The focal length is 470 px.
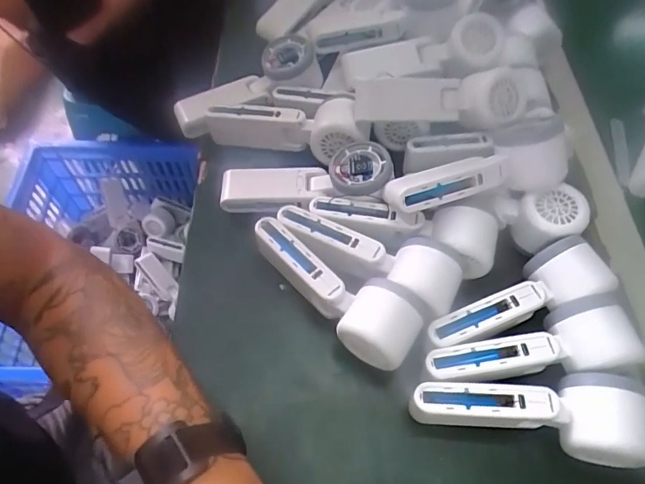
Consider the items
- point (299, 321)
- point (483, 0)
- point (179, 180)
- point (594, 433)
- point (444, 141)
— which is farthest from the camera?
point (179, 180)

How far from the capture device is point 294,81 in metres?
0.482

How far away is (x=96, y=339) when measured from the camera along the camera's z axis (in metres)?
0.306

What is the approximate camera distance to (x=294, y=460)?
0.361 metres

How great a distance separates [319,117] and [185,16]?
19.0cm

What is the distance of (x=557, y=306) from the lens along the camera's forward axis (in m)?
0.384

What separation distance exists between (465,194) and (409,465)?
224mm

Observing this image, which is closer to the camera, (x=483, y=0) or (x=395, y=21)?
(x=395, y=21)

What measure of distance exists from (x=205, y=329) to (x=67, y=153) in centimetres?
61.3

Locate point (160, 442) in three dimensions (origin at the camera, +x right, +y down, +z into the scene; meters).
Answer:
(-0.093, 0.115, 0.266)

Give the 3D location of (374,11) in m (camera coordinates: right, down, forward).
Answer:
(0.056, -0.252, 0.509)

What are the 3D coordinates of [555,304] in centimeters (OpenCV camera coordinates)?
(19.2, 5.2, 38.5)

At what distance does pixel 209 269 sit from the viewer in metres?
0.450

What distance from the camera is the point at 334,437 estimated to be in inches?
14.49

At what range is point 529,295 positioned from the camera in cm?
37.7

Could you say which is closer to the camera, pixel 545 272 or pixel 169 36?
pixel 545 272

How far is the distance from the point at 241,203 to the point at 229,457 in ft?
0.787

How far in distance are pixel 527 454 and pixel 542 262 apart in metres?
0.152

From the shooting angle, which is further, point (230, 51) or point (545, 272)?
point (230, 51)

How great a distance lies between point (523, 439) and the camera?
0.364m

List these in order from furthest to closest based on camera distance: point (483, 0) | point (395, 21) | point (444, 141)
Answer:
point (483, 0)
point (395, 21)
point (444, 141)

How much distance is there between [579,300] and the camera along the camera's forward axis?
37.2 centimetres

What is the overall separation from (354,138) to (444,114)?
0.313 feet
